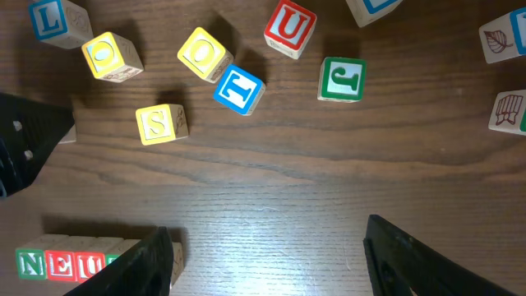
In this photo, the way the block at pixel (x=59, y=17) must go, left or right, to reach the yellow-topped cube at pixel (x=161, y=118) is right.
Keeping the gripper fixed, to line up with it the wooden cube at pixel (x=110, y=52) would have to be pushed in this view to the right.
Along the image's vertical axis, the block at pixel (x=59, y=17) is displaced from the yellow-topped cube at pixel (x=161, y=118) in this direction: up.
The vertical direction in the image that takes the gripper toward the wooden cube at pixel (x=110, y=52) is up.
